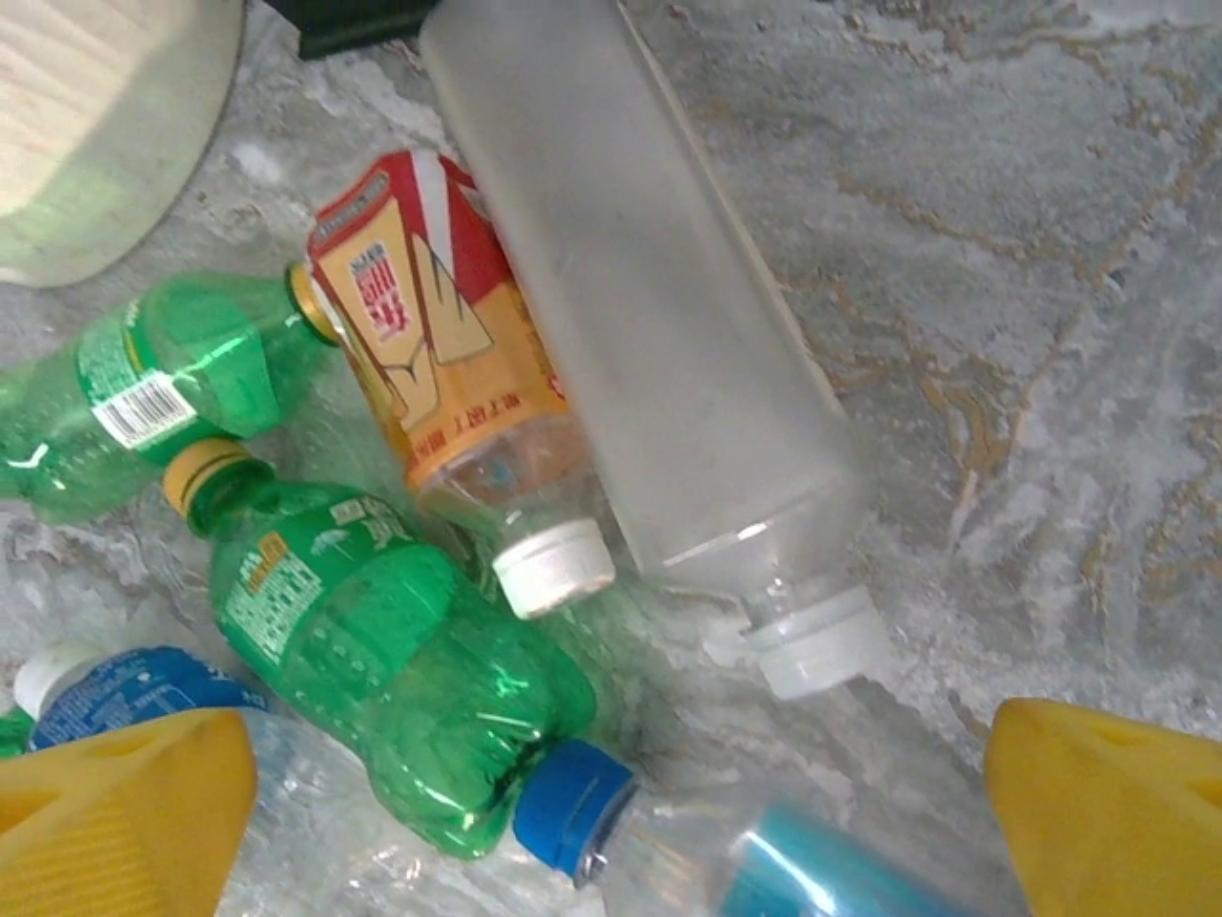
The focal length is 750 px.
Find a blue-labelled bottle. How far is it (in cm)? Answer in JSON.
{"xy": [722, 851], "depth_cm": 20.6}
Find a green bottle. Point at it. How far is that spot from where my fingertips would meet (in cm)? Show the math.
Where the fingertips would meet: pixel (622, 741), depth ≈ 9.3 cm
Green bottle: pixel (354, 616), depth ≈ 19.7 cm
Ahead = object depth - fingertip depth = 19.7 - 9.3 = 10.4 cm
Right of the fingertips ≈ -7.0 cm
Down from the fingertips ≈ 0.6 cm
Total distance = √(ahead² + right² + down²) = √(10.4² + (-7.0)² + 0.6²) = 12.6 cm
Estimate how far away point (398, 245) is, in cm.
20.0
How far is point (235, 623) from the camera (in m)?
0.209
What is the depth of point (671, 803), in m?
0.196
